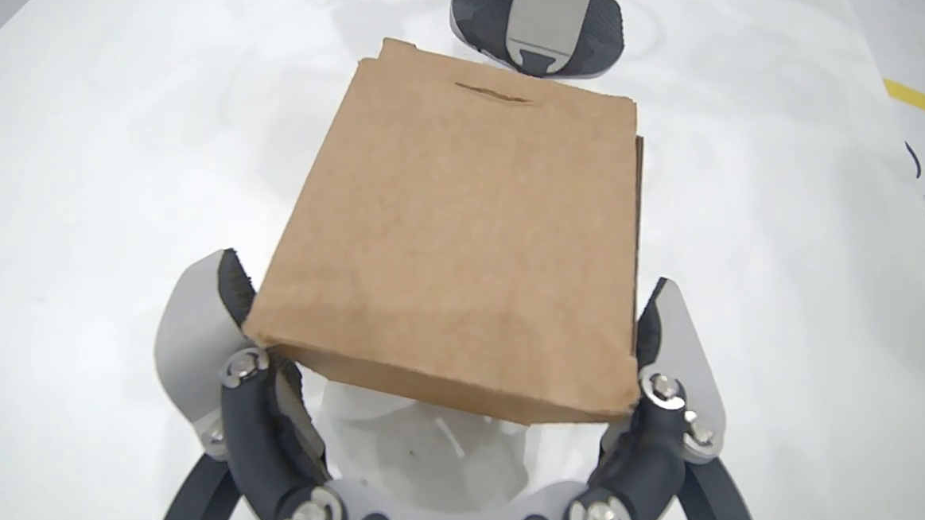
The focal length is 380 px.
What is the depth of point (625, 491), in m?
0.065
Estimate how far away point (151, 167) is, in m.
0.170
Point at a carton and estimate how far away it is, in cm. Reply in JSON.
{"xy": [460, 236], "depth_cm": 9.0}
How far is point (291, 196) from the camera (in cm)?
17.3
